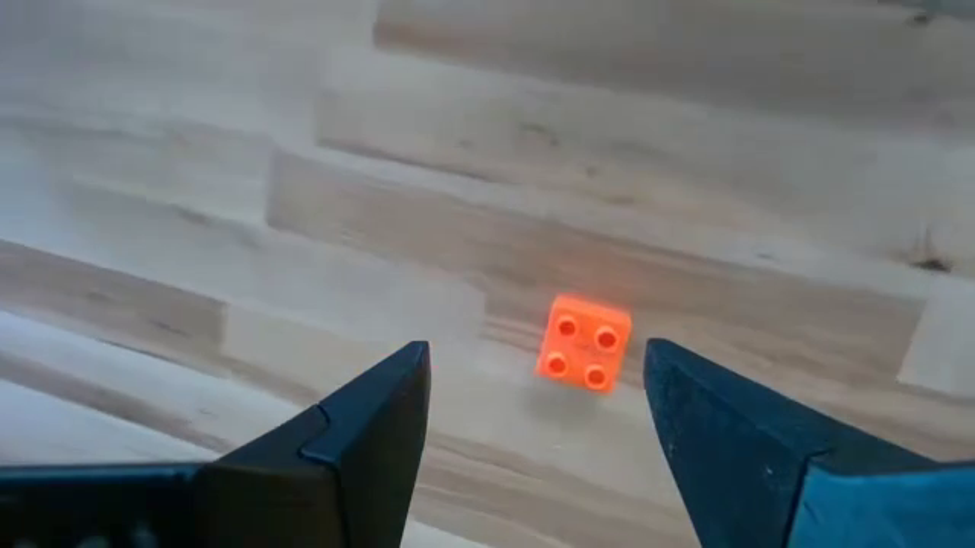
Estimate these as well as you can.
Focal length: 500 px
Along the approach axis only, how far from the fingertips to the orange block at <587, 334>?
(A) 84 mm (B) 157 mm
(A)
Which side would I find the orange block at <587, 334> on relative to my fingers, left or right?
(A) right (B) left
(A)
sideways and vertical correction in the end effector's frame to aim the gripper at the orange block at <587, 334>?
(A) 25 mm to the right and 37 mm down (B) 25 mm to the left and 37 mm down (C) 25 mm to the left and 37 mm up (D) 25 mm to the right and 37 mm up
(A)
